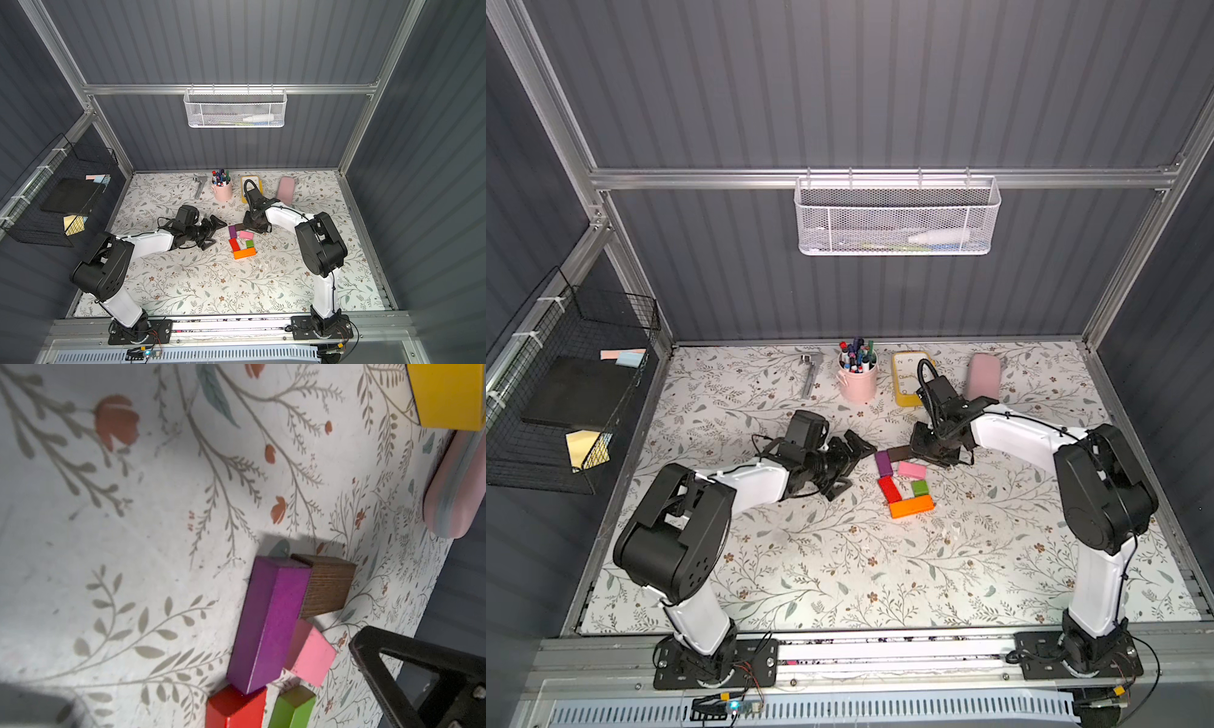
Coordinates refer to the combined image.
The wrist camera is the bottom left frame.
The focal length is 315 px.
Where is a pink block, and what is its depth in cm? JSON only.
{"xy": [311, 652], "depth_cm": 18.4}
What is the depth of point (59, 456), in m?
0.070
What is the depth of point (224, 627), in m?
0.137
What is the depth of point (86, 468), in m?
0.075
